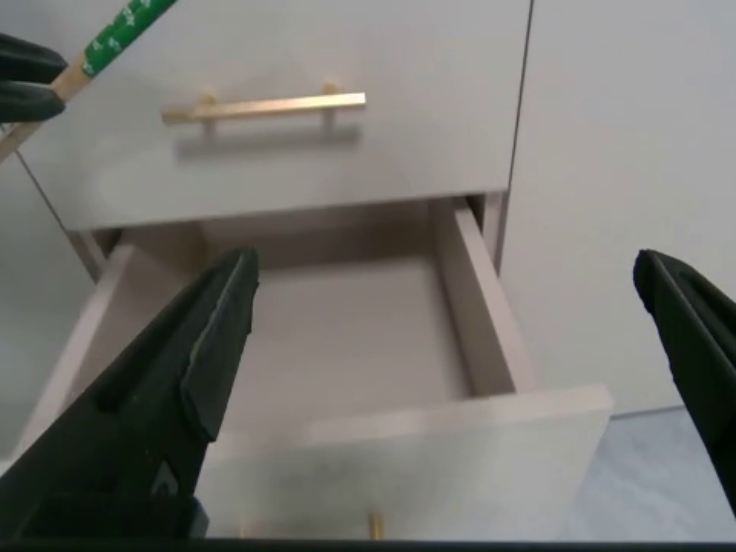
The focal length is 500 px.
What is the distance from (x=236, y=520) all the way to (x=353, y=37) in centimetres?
33.2

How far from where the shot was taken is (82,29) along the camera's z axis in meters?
0.34

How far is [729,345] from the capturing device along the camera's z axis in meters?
0.08

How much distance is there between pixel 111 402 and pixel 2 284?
1.644 feet

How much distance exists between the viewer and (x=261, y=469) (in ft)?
0.97

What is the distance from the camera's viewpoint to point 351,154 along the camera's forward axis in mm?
407

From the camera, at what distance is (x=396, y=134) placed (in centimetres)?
39.7

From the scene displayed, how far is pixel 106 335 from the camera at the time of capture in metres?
0.44

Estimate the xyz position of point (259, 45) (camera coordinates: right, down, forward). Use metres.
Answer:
(-0.073, -0.158, 0.347)

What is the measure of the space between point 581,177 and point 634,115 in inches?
2.57

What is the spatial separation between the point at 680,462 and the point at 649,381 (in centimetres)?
17.3

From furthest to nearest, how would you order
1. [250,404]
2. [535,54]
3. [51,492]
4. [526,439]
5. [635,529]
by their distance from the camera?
[635,529] → [250,404] → [535,54] → [526,439] → [51,492]

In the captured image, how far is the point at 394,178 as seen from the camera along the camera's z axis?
424 millimetres

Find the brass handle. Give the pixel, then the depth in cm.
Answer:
(266, 106), 35.5 cm

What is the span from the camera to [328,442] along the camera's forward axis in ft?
0.94

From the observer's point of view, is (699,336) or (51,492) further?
(699,336)

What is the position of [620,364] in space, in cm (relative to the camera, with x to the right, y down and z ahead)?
(33.8, 11.8, 63.9)

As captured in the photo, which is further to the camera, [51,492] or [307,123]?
[307,123]

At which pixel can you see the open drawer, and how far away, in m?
(477, 330), 0.425 m
